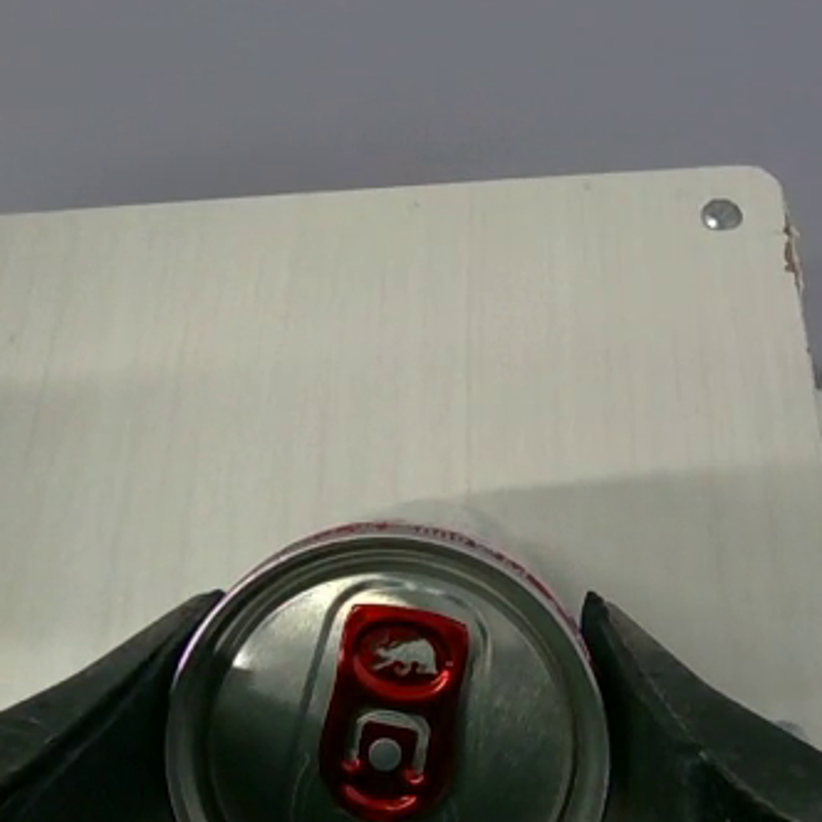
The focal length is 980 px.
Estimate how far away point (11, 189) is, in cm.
47.9
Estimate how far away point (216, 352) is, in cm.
29.5
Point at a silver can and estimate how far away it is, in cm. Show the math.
Position in the image: (392, 736)
Edges: (174, 802), (597, 696)
Size in pixels = √((597 − 174)² + (802 − 696)²) = 436 px
True size ≈ 5.2 cm
Depth = focal length × true size ÷ size in pixels = 980 × 5.2 ÷ 436 = 11.7 cm
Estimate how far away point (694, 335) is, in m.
0.278
